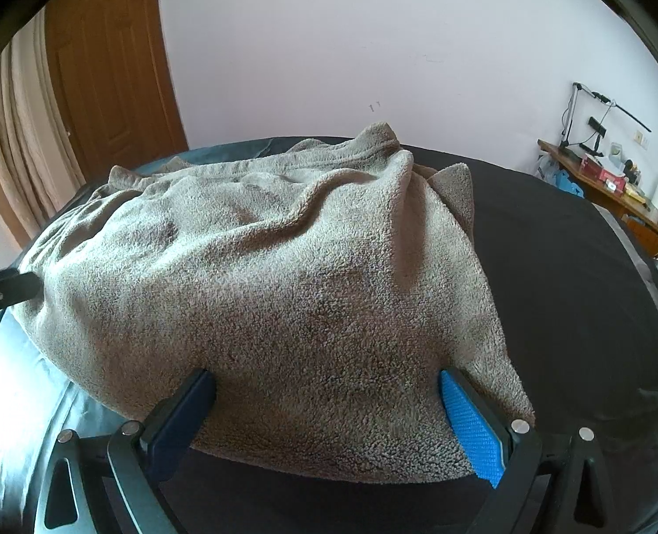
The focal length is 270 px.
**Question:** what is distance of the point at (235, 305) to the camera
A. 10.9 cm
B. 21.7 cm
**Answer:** A

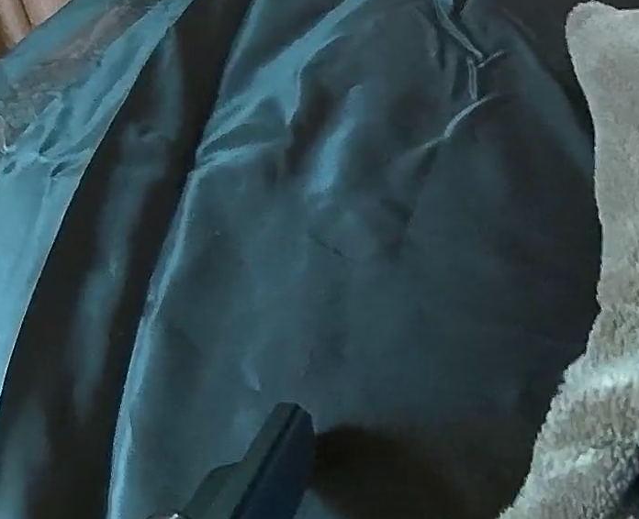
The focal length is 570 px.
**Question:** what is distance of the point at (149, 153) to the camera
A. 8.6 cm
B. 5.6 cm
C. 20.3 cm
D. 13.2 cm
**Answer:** C

